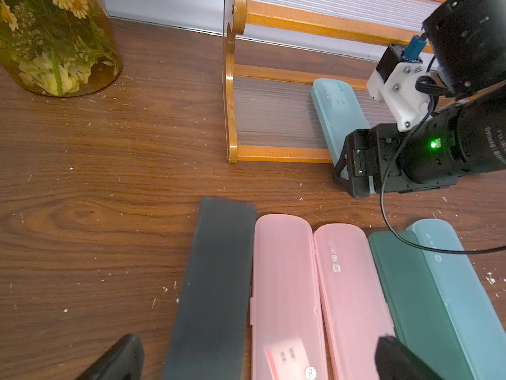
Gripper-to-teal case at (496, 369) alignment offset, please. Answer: right 26.6 cm, then down 18.2 cm
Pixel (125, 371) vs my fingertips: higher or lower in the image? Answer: lower
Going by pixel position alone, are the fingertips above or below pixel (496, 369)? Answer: above
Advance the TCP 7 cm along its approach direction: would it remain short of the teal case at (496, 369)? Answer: yes
